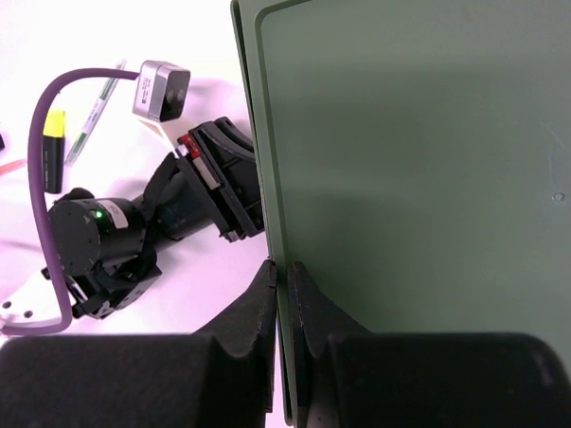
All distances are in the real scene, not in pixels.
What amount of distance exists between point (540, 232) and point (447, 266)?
0.033m

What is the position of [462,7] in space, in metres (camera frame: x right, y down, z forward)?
(0.057, -0.067, 0.119)

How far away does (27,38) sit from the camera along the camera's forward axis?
1.531 feet

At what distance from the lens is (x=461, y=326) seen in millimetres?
138

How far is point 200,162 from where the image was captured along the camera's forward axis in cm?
29.7

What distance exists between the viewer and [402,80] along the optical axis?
12.8 cm

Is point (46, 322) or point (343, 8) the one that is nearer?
point (343, 8)

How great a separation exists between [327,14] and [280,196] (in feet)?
0.218

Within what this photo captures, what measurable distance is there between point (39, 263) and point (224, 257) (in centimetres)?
28.8

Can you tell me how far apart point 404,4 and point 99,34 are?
421mm

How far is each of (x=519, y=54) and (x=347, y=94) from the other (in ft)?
0.183

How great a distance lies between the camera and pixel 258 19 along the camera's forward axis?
0.134 metres

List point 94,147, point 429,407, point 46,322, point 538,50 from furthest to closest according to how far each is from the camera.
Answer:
point 94,147
point 46,322
point 538,50
point 429,407

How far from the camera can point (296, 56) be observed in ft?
0.442

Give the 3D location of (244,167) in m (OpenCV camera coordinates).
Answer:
(-0.032, -0.037, 0.297)

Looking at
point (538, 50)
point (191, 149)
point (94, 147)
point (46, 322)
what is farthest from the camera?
point (94, 147)

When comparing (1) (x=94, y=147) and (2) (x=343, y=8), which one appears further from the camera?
(1) (x=94, y=147)

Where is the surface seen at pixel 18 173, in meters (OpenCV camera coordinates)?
(-0.359, -0.054, 0.500)

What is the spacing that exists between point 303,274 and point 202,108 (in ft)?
1.036

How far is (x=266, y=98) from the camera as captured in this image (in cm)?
13.8

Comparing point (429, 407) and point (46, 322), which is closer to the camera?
point (429, 407)

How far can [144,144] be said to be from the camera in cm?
42.6

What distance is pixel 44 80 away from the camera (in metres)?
0.465
